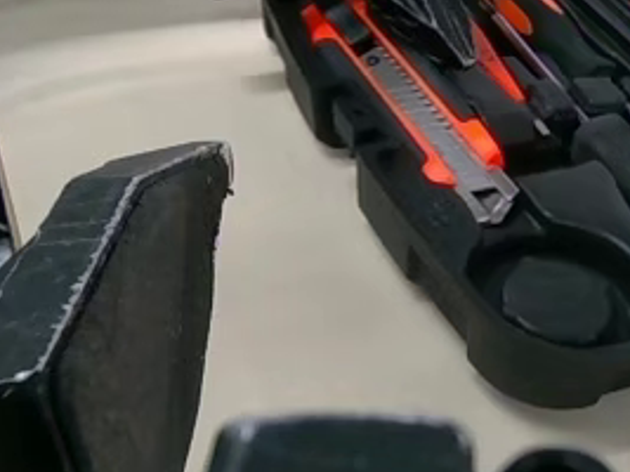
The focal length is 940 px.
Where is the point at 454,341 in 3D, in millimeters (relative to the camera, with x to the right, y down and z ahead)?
(42, 31, 279)

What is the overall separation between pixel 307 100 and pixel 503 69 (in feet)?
0.257

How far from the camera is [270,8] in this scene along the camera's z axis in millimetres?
373

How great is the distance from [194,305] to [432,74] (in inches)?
10.50

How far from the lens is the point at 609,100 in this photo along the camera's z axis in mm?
336

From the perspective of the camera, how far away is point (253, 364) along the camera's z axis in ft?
0.884

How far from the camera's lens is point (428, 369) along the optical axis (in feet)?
0.891

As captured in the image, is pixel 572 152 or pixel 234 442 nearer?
pixel 234 442

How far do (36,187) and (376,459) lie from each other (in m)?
0.288

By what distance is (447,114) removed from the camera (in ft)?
1.074

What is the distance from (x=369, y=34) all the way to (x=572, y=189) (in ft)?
0.345

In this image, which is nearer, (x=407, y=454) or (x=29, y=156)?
(x=407, y=454)

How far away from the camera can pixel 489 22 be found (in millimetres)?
381

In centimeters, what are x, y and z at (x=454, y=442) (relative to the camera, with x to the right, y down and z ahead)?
(0.7, 1.1, 4.9)

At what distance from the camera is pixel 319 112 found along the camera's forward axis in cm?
33.0

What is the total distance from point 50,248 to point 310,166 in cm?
26.5

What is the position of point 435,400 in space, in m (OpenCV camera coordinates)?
(0.034, 0.046, 0.264)

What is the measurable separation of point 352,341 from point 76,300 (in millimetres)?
214

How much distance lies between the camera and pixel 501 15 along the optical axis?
0.384 metres

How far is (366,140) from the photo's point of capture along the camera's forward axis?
312 mm

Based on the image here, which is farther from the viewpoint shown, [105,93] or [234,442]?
[105,93]
